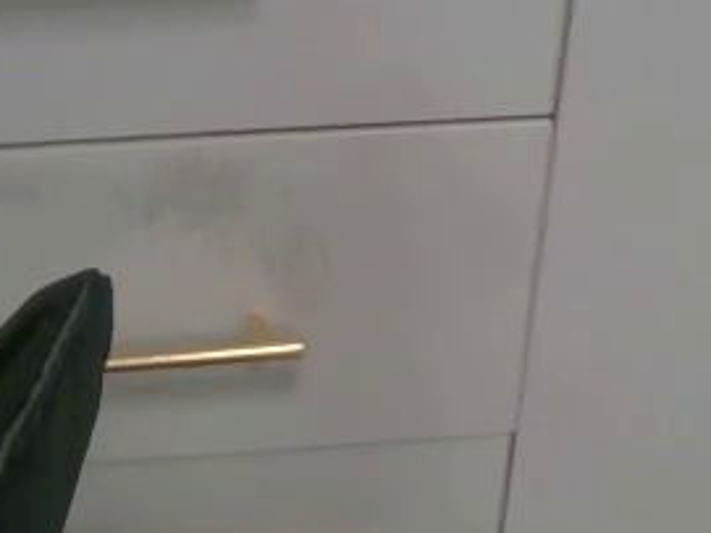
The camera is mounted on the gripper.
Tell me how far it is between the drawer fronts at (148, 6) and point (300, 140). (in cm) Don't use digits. Nine centimetres.
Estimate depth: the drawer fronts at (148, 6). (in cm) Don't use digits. Thirty-five centimetres.
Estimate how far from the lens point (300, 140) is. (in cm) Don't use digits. Forty centimetres.
